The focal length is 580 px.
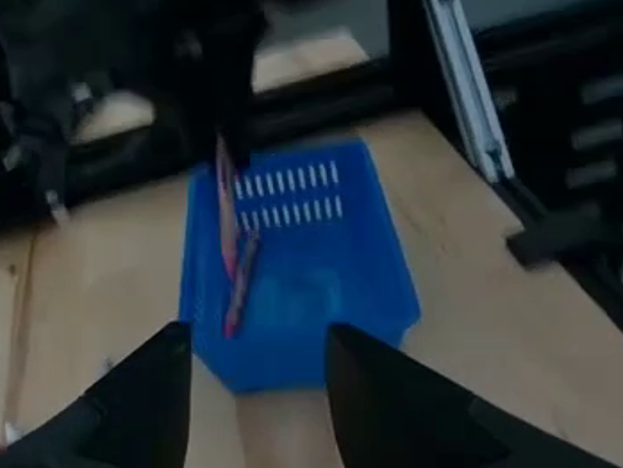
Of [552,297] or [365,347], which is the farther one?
[552,297]

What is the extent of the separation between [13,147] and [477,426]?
46.1 centimetres

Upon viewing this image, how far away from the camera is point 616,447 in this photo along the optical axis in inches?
10.73

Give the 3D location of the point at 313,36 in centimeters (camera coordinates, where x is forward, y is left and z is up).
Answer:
(64.0, 0.1, 21.3)

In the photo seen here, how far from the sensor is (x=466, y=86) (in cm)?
42.7

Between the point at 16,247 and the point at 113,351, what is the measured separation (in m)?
0.157

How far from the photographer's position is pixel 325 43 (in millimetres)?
625

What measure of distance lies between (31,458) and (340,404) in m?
0.057

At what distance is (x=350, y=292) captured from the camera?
1.167 feet

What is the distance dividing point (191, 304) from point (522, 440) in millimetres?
244

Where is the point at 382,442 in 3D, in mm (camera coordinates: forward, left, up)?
(83, -10, -29)

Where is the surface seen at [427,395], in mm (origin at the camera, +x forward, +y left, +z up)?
(78, -15, -21)

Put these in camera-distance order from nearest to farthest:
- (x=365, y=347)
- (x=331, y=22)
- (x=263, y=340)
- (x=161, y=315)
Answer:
(x=365, y=347) < (x=263, y=340) < (x=161, y=315) < (x=331, y=22)

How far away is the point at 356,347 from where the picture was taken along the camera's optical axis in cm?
9.5

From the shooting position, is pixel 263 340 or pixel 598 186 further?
pixel 598 186

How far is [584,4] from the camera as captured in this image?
1.789 feet

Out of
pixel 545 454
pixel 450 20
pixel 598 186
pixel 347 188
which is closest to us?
pixel 545 454

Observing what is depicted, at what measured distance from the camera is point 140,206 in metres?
0.452

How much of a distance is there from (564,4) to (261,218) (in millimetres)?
349

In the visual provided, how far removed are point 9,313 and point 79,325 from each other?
62 mm

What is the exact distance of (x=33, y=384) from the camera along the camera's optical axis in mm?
327

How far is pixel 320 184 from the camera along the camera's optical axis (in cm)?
39.0

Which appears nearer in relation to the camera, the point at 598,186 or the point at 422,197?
the point at 422,197
